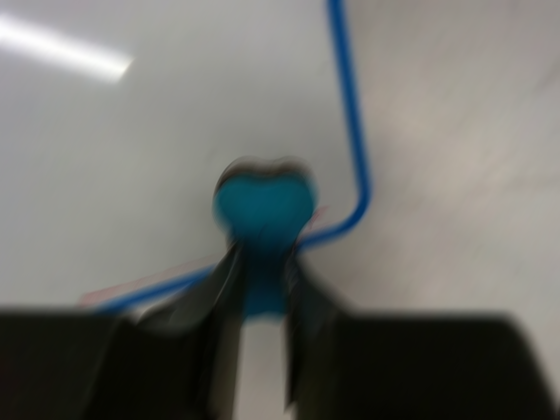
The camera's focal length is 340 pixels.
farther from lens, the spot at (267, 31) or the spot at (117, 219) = the spot at (117, 219)
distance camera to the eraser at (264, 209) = 13.1 cm
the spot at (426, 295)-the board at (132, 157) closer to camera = the spot at (426, 295)
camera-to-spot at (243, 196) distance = 12.8 cm
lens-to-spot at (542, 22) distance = 13.7 cm
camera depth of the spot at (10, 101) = 21.0 cm
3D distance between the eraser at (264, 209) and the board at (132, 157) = 10.6 cm
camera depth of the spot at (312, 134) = 16.8 cm
